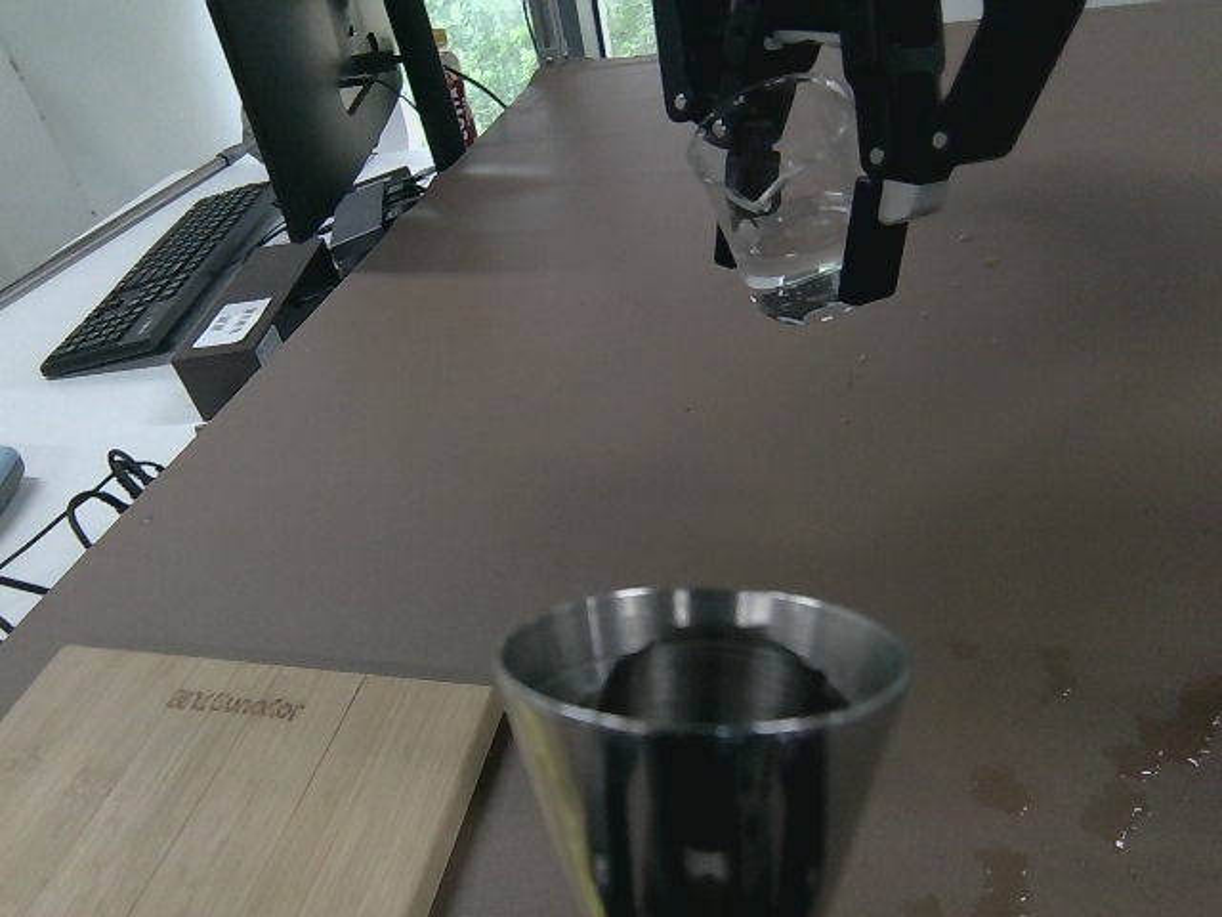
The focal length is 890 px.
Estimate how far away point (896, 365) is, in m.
0.545
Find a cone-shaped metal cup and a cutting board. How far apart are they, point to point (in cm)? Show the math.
Cone-shaped metal cup: at (697, 686), depth ~ 12.6 cm
Cutting board: at (176, 784), depth ~ 37.3 cm
Difference in the image plane ~ 22.1 cm
Depth difference = 37.3 - 12.6 = 24.7 cm
Distance = sqrt(difference in the image plane**2 + depth difference**2) = sqrt(22.1**2 + 24.7**2) = 33.1 cm
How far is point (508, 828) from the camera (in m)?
0.351
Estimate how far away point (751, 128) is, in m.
0.258
